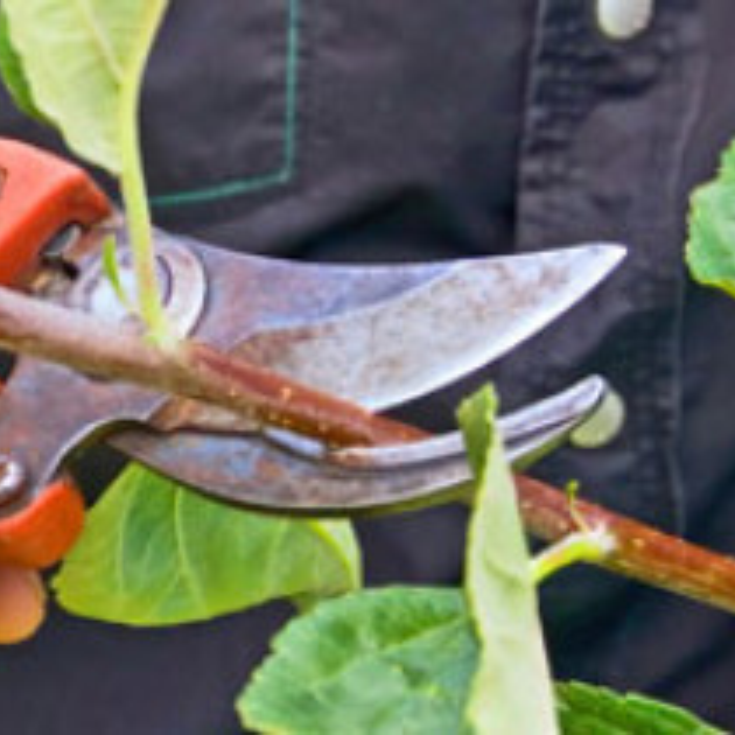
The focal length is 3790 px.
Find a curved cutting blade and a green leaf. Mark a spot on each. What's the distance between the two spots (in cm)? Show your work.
Curved cutting blade: at (383, 320), depth ≈ 63.6 cm
Green leaf: at (194, 558), depth ≈ 65.8 cm
Offset in the image plane ≈ 5.1 cm
Depth offset = 65.8 − 63.6 = 2.2 cm
Total distance = √(offset in the image plane² + depth offset²) = √(5.1² + 2.2²) = 5.6 cm
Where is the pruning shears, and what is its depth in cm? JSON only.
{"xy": [208, 306], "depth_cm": 64.6}
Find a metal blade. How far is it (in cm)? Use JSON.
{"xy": [348, 467], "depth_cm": 59.6}
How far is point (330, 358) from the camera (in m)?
0.636
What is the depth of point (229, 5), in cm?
84.8
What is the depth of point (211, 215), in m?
0.857
